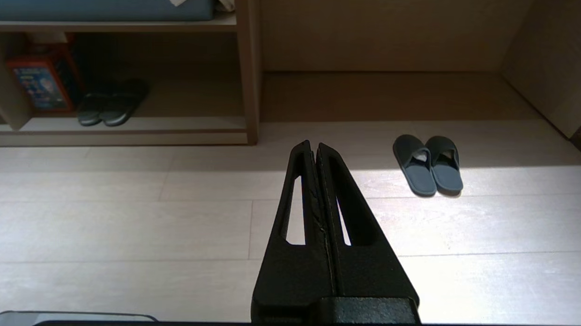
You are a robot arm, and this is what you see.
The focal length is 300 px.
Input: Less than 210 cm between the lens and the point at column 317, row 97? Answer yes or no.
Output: yes
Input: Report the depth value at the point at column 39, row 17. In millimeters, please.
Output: 793 mm
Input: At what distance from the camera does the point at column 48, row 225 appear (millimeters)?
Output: 849 mm
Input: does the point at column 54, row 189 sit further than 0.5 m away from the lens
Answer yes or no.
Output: yes
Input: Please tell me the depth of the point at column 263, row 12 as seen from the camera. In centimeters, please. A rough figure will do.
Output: 128 cm
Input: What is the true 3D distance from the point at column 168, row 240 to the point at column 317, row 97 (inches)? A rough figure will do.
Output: 33 in
